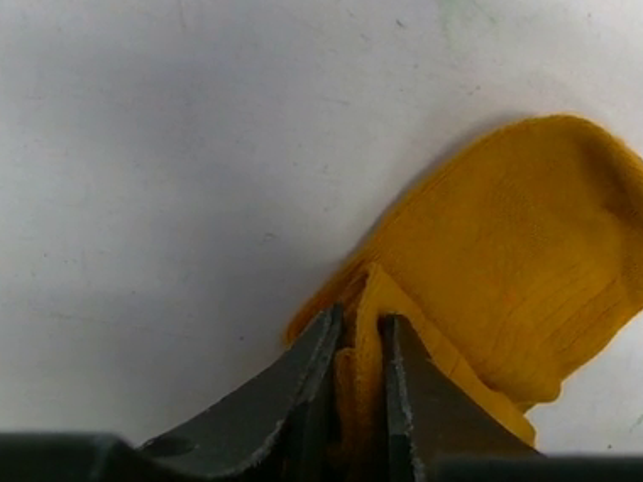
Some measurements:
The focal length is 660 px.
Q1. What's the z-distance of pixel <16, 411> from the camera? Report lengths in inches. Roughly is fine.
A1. Roughly 6 inches

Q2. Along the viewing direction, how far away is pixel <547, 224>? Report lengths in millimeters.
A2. Roughly 180 millimeters

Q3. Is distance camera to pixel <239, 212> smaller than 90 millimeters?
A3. No

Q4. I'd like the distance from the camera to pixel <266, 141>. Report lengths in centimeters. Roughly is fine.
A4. Roughly 14 centimeters

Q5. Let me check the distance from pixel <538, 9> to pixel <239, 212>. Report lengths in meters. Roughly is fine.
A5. Roughly 0.09 meters

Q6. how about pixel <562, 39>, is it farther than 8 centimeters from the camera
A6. Yes

